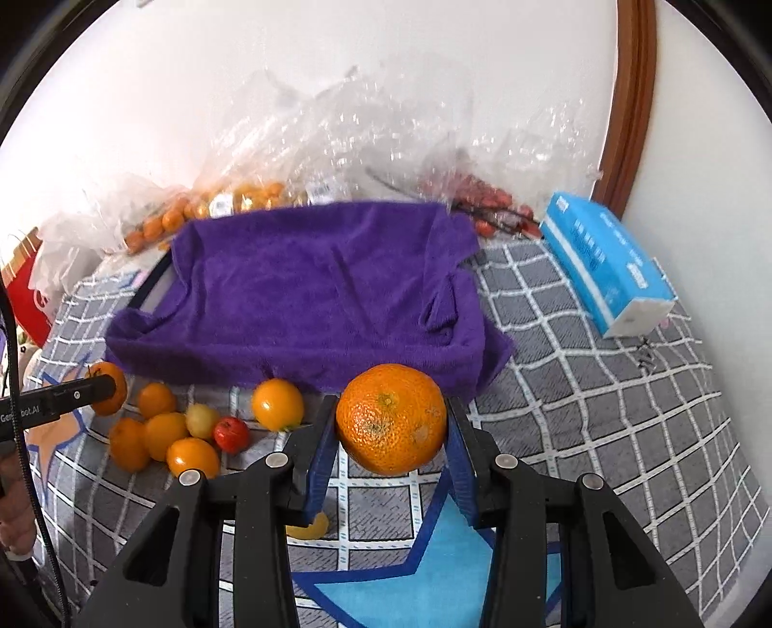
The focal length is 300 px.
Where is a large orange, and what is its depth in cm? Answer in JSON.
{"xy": [392, 415], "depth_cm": 9.6}
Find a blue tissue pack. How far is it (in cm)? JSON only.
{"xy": [626, 293], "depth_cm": 18.3}
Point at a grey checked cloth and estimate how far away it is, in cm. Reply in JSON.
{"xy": [574, 404], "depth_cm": 17.4}
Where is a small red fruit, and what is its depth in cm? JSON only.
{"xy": [231, 433], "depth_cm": 16.0}
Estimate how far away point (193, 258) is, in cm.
29.1
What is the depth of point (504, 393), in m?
0.190
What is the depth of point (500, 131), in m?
0.371
